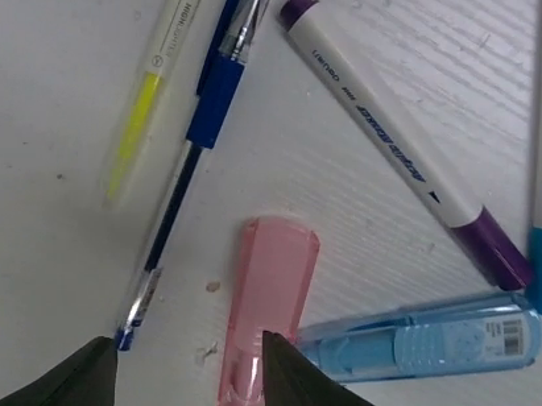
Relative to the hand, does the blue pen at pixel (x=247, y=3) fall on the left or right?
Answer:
Right.
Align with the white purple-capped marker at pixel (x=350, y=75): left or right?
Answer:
Right.
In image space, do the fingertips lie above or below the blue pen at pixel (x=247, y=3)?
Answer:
Below.
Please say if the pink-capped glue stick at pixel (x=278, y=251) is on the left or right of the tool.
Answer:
Right.
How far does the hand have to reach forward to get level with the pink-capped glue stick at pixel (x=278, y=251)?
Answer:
~0.042 m.
